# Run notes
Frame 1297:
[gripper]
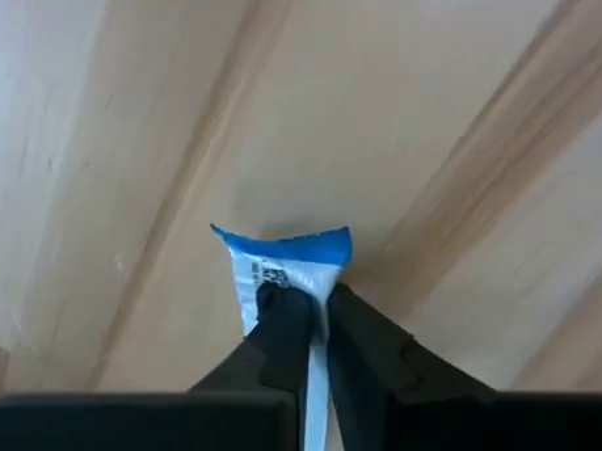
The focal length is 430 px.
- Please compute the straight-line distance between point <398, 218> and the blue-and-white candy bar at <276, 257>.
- 1.3 inches
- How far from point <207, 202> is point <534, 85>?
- 3.2 inches
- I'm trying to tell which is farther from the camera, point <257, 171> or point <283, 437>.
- point <257, 171>
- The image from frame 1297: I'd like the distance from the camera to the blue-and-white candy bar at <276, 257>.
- 4.2 inches
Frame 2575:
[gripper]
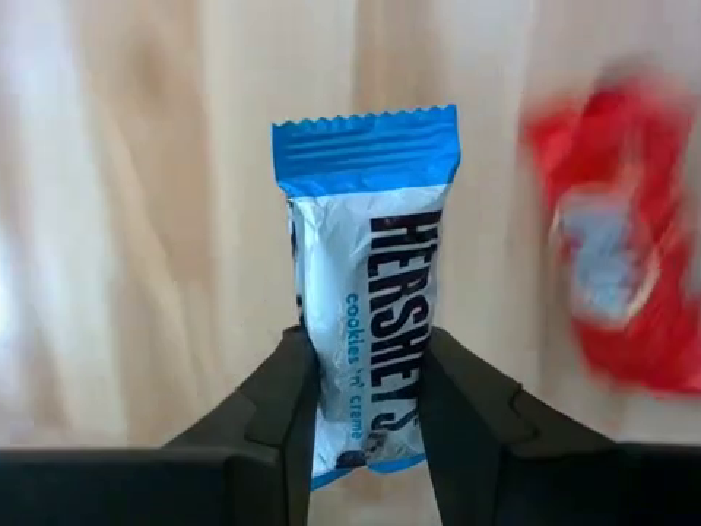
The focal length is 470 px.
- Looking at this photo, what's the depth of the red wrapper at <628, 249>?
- 5.1 inches
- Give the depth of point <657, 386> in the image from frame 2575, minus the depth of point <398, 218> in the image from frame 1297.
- 1.4 inches
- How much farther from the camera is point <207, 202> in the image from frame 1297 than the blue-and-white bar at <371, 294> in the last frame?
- 1.1 inches
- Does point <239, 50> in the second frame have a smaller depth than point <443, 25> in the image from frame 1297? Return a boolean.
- false
